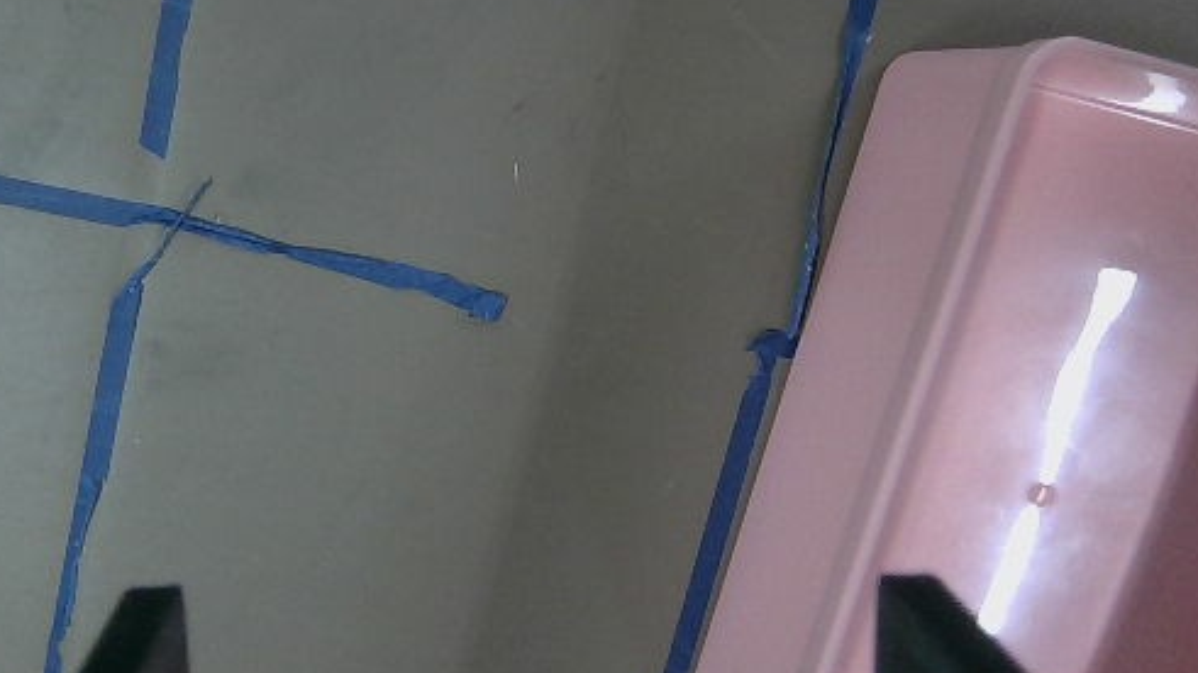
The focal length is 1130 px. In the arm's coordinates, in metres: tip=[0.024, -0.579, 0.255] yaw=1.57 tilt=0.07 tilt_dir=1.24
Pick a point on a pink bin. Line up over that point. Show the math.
Pink bin: pixel (996, 420)
Spot straight below the gripper: (431, 270)
Offset right in the picture ≈ 0.216 m
Offset up in the picture ≈ -0.066 m
Picture right, in the arm's axes = (cos(yaw), sin(yaw)) = (cos(1.57), sin(1.57)) = (0.001, 1.000)
Picture up, in the arm's axes = (-sin(yaw), cos(yaw)) = (-1.000, 0.001)
Move = offset right * picture right + offset up * picture up = 0.216 * (0.001, 1.000) + (-0.066) * (-1.000, 0.001) = (0.066, 0.216) m
Goal = tip + move = (0.024, -0.579) + (0.066, 0.216) = (0.090, -0.363) m
Length of the move = sqrt(0.066^2 + 0.216^2) = 0.226 m
Lined up already (within 0.02 m)? 0.226 >= 0.02, so no
